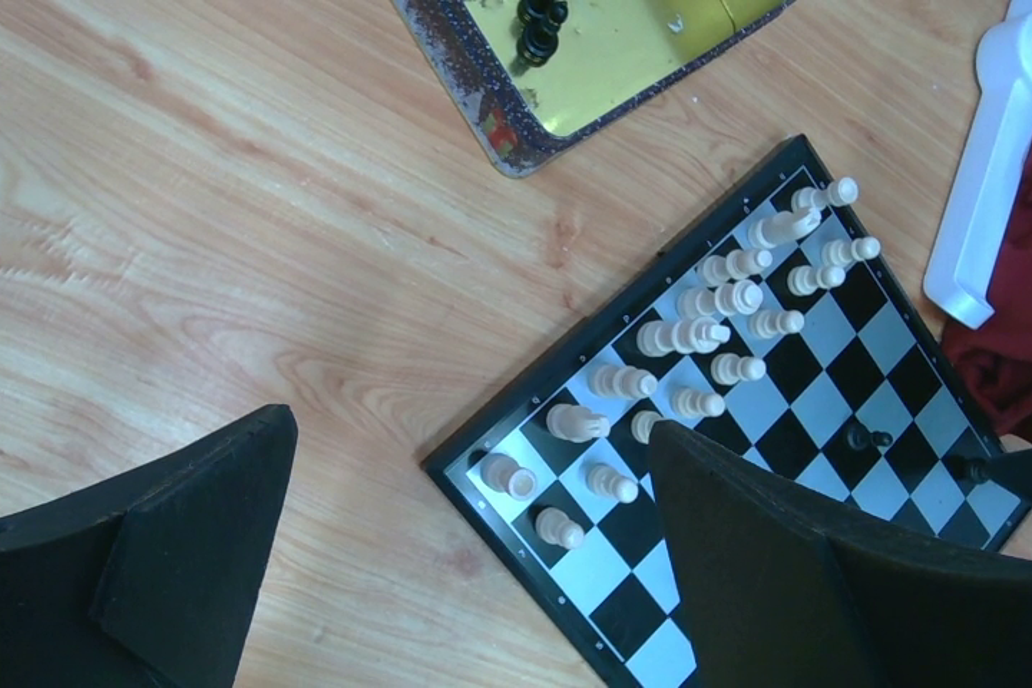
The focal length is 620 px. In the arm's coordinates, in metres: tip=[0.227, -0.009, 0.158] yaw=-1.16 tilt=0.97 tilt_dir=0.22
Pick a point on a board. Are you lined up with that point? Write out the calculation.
Board: at (859, 371)
Going straight down, the gripper lands at: (384, 410)
Offset right in the picture ≈ 0.267 m
Offset up in the picture ≈ 0.025 m
Picture right, in the arm's axes = (cos(yaw), sin(yaw)) = (cos(-1.16), sin(-1.16)) = (0.399, -0.917)
Picture up, in the arm's axes = (-sin(yaw), cos(yaw)) = (0.917, 0.399)
Move = offset right * picture right + offset up * picture up = 0.267 * (0.399, -0.917) + 0.025 * (0.917, 0.399) = (0.129, -0.235) m
Target = tip + move = (0.227, -0.009) + (0.129, -0.235) = (0.356, -0.244) m
Length of the move = sqrt(0.129^2 + (-0.235)^2) = 0.268 m
Lined up (within 0.02 m)? 0.268 >= 0.02, so no
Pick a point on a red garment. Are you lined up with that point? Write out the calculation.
Red garment: at (1006, 357)
Going straight down, the gripper lands at: (384, 410)
Offset right in the picture ≈ 0.363 m
Offset up in the picture ≈ 0.036 m
Picture right, in the arm's axes = (cos(yaw), sin(yaw)) = (cos(-1.16), sin(-1.16)) = (0.399, -0.917)
Picture up, in the arm's axes = (-sin(yaw), cos(yaw)) = (0.917, 0.399)
Move = offset right * picture right + offset up * picture up = 0.363 * (0.399, -0.917) + 0.036 * (0.917, 0.399) = (0.178, -0.319) m
Target = tip + move = (0.227, -0.009) + (0.178, -0.319) = (0.405, -0.328) m
Length of the move = sqrt(0.178^2 + (-0.319)^2) = 0.365 m
Lined up (within 0.02 m)? 0.365 >= 0.02, so no
